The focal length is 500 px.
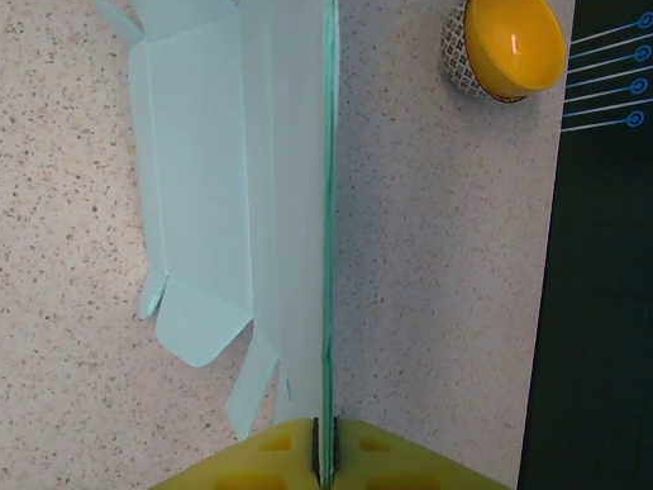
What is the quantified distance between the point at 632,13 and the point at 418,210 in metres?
0.353

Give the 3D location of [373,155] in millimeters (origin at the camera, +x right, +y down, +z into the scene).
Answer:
(43, -82, 459)

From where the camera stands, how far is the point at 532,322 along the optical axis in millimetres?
601

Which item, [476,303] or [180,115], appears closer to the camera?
[180,115]

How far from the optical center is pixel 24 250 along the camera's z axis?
1.006ft

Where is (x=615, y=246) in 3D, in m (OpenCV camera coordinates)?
(0.321, 0.002, 0.550)

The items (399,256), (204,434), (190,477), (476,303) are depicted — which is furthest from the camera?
(476,303)

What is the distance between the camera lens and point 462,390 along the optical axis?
536 mm

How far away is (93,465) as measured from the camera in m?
0.331

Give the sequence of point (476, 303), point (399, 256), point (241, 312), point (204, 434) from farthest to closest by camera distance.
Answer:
point (476, 303), point (399, 256), point (204, 434), point (241, 312)

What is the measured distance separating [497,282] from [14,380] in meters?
0.470

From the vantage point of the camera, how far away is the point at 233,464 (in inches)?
2.78

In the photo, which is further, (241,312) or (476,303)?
(476,303)

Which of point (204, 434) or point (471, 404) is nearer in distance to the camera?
point (204, 434)

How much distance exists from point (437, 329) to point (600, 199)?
251 mm

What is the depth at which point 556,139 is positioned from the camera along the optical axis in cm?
61.5

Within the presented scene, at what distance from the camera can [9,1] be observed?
300 millimetres

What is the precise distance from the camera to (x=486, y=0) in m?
0.463

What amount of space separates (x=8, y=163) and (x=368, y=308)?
30.4 cm

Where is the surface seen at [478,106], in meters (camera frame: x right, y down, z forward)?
(0.163, -0.147, 0.535)

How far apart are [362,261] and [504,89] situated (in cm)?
19.8

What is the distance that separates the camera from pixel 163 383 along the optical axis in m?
0.357

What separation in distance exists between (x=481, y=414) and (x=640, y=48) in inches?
17.54
